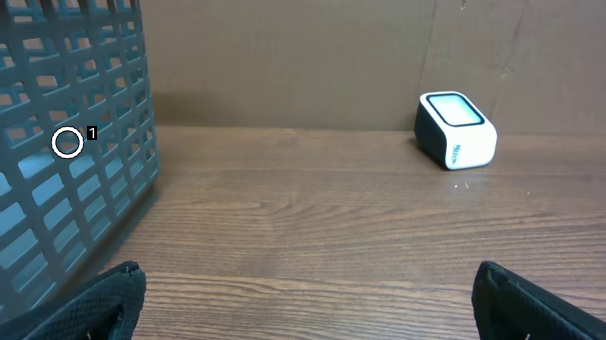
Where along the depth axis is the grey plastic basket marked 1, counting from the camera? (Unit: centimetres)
24.2 cm
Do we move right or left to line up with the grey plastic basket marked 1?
left
